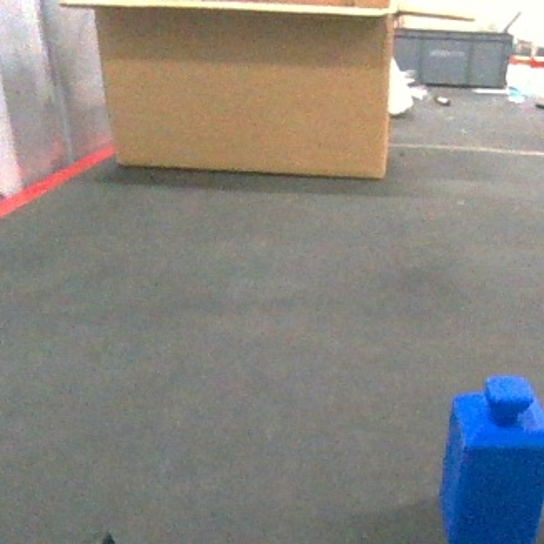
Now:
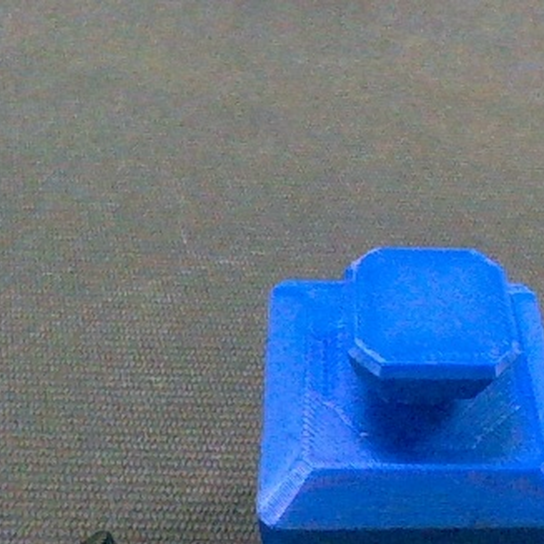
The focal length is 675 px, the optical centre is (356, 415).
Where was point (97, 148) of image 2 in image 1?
[318, 377]
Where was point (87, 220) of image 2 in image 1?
[323, 405]
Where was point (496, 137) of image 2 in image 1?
[511, 373]
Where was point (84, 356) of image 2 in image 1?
[339, 455]
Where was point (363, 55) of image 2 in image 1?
[437, 338]
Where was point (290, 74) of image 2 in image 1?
[402, 346]
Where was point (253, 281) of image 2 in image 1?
[407, 429]
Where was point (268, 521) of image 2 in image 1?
[469, 444]
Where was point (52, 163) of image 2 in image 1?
[298, 383]
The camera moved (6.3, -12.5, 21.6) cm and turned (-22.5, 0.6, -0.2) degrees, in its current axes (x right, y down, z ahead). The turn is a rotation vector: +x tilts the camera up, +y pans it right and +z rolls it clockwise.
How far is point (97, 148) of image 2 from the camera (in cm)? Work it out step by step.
Same point in image 1: (318, 377)
Lens distortion: small
With the camera's turn undone = (318, 377) rotated by (22.5, -0.6, 0.2) degrees = (307, 90)
Parallax in x = 307 − 97 = 210 px
Pixels from centre = 307 − 356 = -49 px
Depth = (focal length × move right − pixels from centre × move ahead) ÷ parallax = (675 × 6.3 − (-49) × 21.6) ÷ 210 = (4252.5 − (-1058.4)) ÷ 210 = 5310.9 ÷ 210 = 25.3 cm
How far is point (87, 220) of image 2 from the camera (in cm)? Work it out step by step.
Same point in image 1: (323, 405)
Lens distortion: small
With the camera's turn undone = (323, 405) rotated by (22.5, -0.6, 0.2) degrees = (313, 123)
Parallax in x = 313 − 87 = 226 px
Pixels from centre = 313 − 356 = -43 px
Depth = (focal length × move right − pixels from centre × move ahead) ÷ parallax = (675 × 6.3 − (-43) × 21.6) ÷ 226 = (4252.5 − (-928.8)) ÷ 226 = 5181.3 ÷ 226 = 22.9 cm
